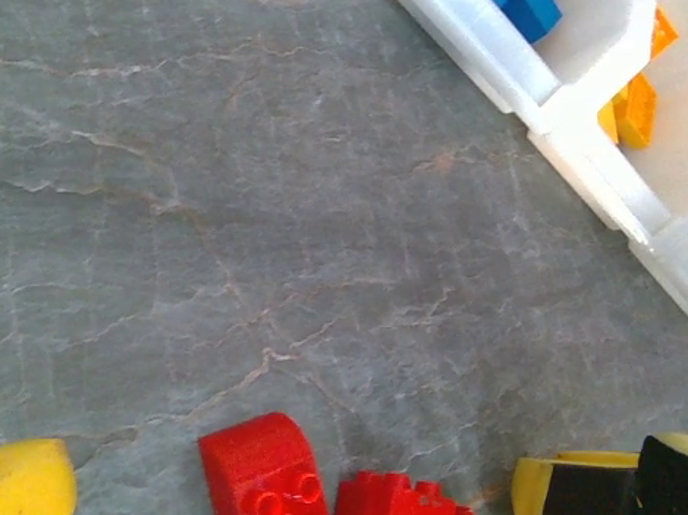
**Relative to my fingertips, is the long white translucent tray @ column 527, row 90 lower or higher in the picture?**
higher

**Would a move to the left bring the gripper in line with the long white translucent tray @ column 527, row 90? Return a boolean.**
false

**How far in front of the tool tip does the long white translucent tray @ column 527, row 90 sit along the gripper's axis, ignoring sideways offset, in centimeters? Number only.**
25.4

